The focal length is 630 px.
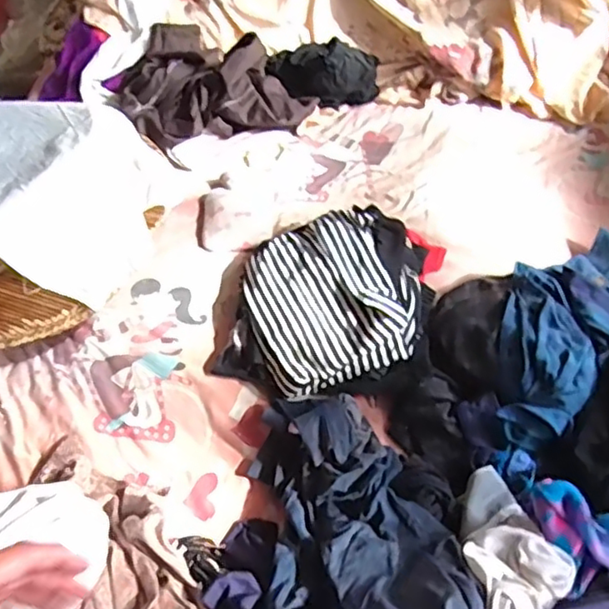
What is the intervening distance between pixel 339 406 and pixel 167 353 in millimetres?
336

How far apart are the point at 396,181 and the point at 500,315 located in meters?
0.461

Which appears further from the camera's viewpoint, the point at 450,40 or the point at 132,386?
the point at 450,40

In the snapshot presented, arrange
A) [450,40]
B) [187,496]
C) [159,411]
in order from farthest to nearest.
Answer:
1. [450,40]
2. [159,411]
3. [187,496]

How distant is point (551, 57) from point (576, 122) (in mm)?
158

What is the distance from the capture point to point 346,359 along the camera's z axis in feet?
3.093

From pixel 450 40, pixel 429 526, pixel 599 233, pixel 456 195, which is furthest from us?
pixel 450 40

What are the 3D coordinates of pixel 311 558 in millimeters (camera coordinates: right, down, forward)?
(9, 305, 753)

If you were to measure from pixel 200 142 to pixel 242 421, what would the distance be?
2.250 ft

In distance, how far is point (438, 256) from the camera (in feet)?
3.603

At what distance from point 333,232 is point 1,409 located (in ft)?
2.015

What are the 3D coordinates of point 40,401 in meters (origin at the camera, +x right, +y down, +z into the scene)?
(-0.426, 0.157, 1.013)

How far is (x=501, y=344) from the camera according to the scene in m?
0.893

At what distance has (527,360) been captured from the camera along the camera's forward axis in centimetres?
86.8

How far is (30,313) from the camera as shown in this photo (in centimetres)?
89.7

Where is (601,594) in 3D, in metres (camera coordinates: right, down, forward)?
(0.327, 0.320, 0.691)

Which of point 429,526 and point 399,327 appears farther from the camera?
point 399,327

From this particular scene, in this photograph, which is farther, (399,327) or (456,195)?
(456,195)

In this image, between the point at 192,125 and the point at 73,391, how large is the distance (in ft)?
2.201

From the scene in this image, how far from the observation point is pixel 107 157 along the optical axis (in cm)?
97.6

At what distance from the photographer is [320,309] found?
990 millimetres

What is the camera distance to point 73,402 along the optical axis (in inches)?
39.51

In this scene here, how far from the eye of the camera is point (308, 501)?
82.2cm
